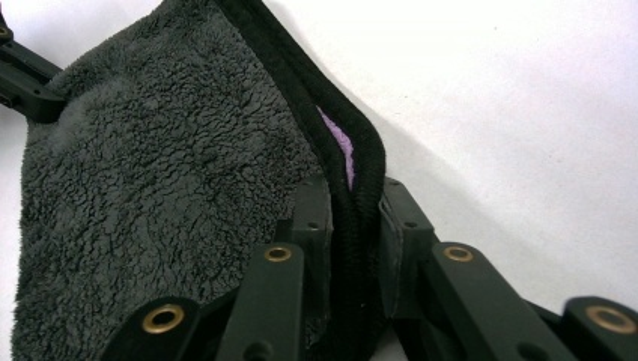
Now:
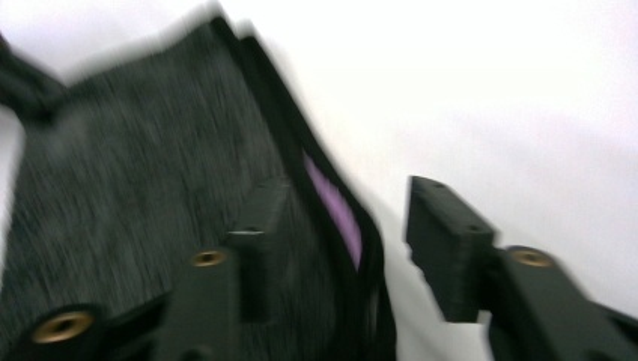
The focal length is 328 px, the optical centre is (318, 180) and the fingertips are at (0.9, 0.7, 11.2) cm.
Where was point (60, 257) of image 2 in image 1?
[78, 247]
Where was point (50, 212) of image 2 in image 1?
[63, 205]
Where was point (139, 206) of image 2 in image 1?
[150, 186]
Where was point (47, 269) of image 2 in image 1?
[66, 261]
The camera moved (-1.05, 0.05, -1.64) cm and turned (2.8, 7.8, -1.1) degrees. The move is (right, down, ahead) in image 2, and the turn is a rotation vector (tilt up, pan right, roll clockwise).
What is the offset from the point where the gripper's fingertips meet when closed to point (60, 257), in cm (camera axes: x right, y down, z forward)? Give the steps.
In image 1: (78, 247)
Lens distortion: small
Without the rotation = (78, 247) rotated by (-2.8, -7.8, 1.1) degrees = (-4, 268)
Shift in x = -4 - 60 = -64 px
Pixels from centre = -4 - 318 = -322 px
Depth = (focal length × move right - pixels from centre × move ahead) / shift = (328 × (-1.05) - (-322) × (-1.64)) / (-64) = (-344.4 - 528.08) / (-64) = -872.48 / (-64) = 13.6 cm
Right of the camera = (x - centre x) × depth / focal length = (60 - 318) × 13.6 / 328 = -10.7 cm
Down from the camera = (y - centre y) × depth / focal length = (257 - 180) × 13.6 / 328 = 3.2 cm
Offset = (right, down, depth) - fingertips = (-10.7, 3.2, 13.6) - (0.9, 0.7, 11.2) = (-11.6, 2.5, 2.4) cm
Would closing now pinch that exact spot? no
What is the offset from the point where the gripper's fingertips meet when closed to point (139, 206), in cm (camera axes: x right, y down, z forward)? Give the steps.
In image 1: (150, 186)
Lens distortion: small
Without the rotation = (150, 186) rotated by (-2.8, -7.8, 1.1) degrees = (88, 199)
Shift in x = 88 - 139 = -51 px
Pixels from centre = 88 - 318 = -230 px
Depth = (focal length × move right - pixels from centre × move ahead) / shift = (328 × (-1.05) - (-230) × (-1.64)) / (-51) = (-344.4 - 377.2) / (-51) = -721.6 / (-51) = 14.1 cm
Right of the camera = (x - centre x) × depth / focal length = (139 - 318) × 14.1 / 328 = -7.7 cm
Down from the camera = (y - centre y) × depth / focal length = (206 - 180) × 14.1 / 328 = 1.1 cm
Offset = (right, down, depth) - fingertips = (-7.7, 1.1, 14.1) - (0.9, 0.7, 11.2) = (-8.6, 0.4, 2.9) cm
Would closing now pinch that exact spot? no
